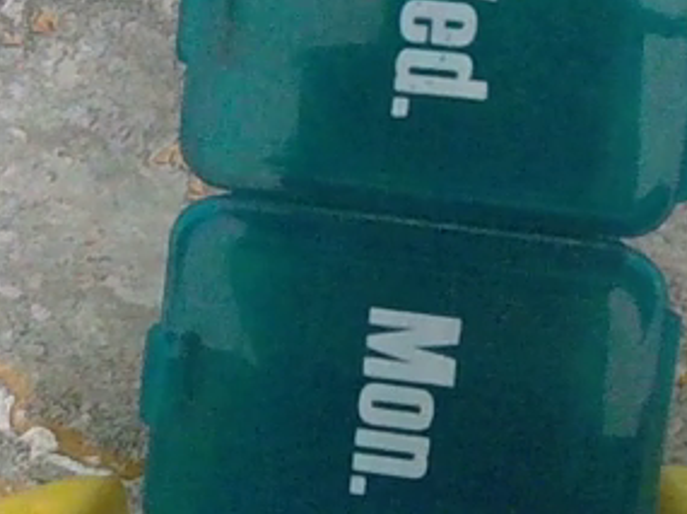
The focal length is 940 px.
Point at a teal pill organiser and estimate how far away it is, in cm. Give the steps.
Position in the image: (396, 404)
Edges: (146, 372), (661, 435)
Size in pixels = √((661 − 146)² + (435 − 372)²) = 519 px
Physical size ≈ 4.0 cm
Depth = focal length × physical size ÷ size in pixels = 940 × 4.0 ÷ 519 = 7.2 cm
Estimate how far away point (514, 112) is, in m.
0.07
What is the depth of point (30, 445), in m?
0.10
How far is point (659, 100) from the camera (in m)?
0.07
